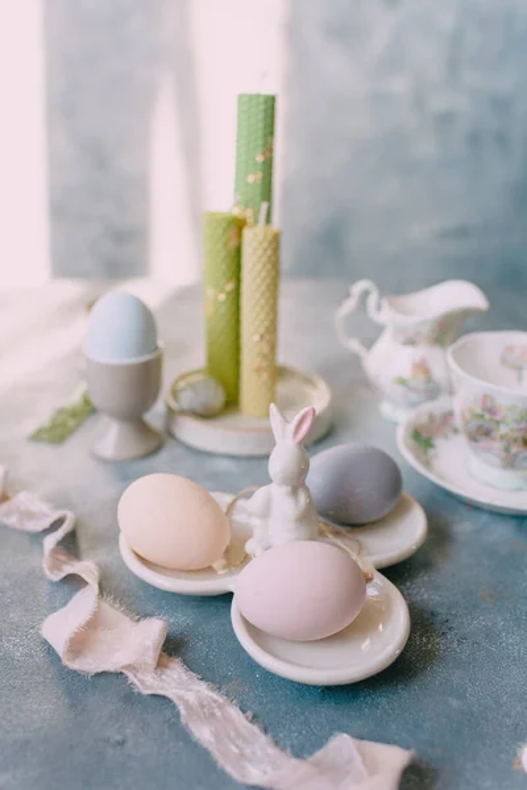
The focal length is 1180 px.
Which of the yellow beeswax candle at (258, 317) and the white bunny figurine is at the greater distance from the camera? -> The yellow beeswax candle.
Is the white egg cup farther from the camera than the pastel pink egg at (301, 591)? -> Yes.
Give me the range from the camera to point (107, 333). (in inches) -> Around 27.1 inches.
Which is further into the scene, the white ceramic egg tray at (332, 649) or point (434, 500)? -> Point (434, 500).
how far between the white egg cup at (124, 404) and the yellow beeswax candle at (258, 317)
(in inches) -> Around 4.1 inches.
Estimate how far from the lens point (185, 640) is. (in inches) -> Around 21.9 inches.
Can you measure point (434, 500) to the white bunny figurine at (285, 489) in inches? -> Around 5.6 inches.
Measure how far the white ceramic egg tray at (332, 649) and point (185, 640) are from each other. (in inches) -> Around 2.8 inches.
